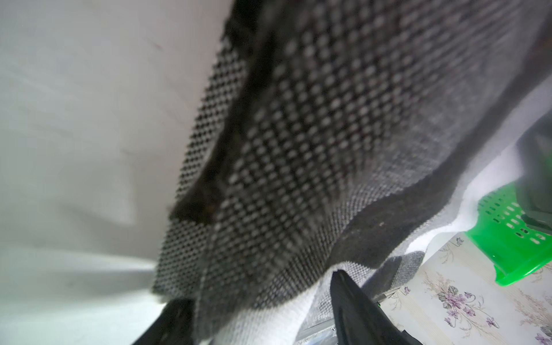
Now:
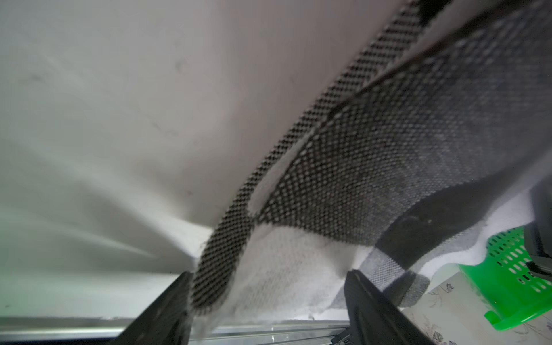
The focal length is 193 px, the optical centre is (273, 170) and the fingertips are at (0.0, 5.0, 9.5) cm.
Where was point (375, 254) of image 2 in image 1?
[333, 268]
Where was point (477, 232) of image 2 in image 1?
[457, 207]
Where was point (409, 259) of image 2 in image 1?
[378, 256]
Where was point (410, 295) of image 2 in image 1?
[402, 274]
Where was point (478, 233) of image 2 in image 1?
[458, 207]
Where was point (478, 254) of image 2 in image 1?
[465, 222]
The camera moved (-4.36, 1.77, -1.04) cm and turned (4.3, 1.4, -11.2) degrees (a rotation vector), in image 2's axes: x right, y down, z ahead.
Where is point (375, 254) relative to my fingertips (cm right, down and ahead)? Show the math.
Match in image 1: (333, 268)
Lens distortion: small
With the camera's turn undone = (333, 268) rotated by (-4.3, -1.4, 11.2) degrees = (308, 296)
Shift in x = 308 - 375 = -67 px
Pixels from centre = 308 - 273 = 35 px
Depth = (focal length × move right - pixels from centre × move ahead) / shift = (193 × (-4.36) - 35 × (-1.04)) / (-67) = (-841.48 - (-36.4)) / (-67) = -805.08 / (-67) = 12.0 cm
Right of the camera ≈ 6.4 cm
Down from the camera ≈ 4.9 cm
From the fingertips = (right, down, depth) - fingertips = (6.4, 4.9, 12.0) - (0.0, 5.0, 9.5) = (6.4, -0.1, 2.5) cm
If I closed now, would that point be between the fingertips? no
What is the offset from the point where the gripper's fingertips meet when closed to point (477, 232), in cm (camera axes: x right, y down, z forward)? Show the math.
Match in image 1: (457, 207)
Lens distortion: small
With the camera's turn undone = (457, 207) rotated by (-4.3, -1.4, 11.2) degrees = (440, 256)
Shift in x = 440 - 477 = -37 px
Pixels from centre = 440 - 273 = 167 px
Depth = (focal length × move right - pixels from centre × move ahead) / shift = (193 × (-4.36) - 167 × (-1.04)) / (-37) = (-841.48 - (-173.68)) / (-37) = -667.8 / (-37) = 18.0 cm
Right of the camera ≈ 19.1 cm
Down from the camera ≈ 5.5 cm
From the fingertips = (right, down, depth) - fingertips = (19.1, 5.5, 18.0) - (0.0, 5.0, 9.5) = (19.1, 0.5, 8.5) cm
If I closed now, would that point be between the fingertips? no
